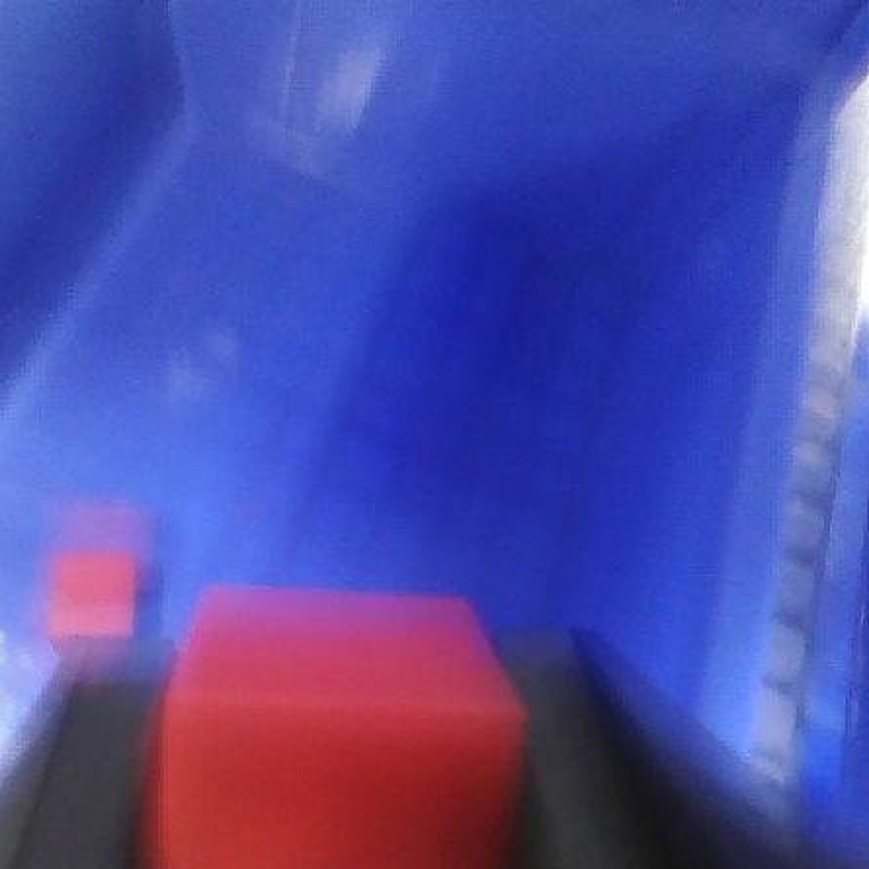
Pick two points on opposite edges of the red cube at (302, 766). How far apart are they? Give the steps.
Real size ≈ 3.4 cm
Opposite edges: (159, 760), (518, 775)
Apparent size = sqrt((518 - 159)^2 + (775 - 760)^2) = 359 px
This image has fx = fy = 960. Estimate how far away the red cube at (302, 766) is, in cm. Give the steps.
Distance from the camera = focal length * real size / apparent size = 960 * 3.4 / 359 = 9.1 cm
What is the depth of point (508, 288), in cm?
54.6
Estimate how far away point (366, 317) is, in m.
0.52
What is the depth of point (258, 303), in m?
0.51
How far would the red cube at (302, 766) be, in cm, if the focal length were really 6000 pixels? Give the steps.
Distance from the camera = focal length * real size / apparent size = 6000 * 3.4 / 359 = 56.8 cm
